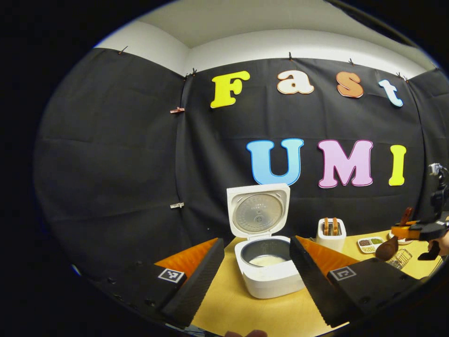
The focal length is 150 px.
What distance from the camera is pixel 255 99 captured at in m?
0.850

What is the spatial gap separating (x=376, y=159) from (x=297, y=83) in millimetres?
727

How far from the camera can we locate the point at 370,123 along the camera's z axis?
1.667 ft

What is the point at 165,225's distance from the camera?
2.814 ft

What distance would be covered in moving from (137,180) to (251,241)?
2.247ft

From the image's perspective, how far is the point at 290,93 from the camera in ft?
2.501

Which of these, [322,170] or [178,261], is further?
[322,170]

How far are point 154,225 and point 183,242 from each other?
0.296 meters

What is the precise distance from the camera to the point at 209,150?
953 millimetres

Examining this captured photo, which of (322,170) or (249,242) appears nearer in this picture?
(249,242)

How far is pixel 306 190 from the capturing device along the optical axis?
738mm

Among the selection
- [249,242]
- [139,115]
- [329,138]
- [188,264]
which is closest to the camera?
[188,264]

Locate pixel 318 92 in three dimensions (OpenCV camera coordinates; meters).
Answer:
(0.555, -0.553, 0.674)

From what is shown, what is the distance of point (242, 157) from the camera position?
0.890 meters

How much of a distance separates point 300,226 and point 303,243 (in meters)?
0.802

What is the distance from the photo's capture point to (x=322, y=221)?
0.579 m

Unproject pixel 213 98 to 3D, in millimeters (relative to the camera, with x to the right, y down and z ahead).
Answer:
(-95, -566, 961)

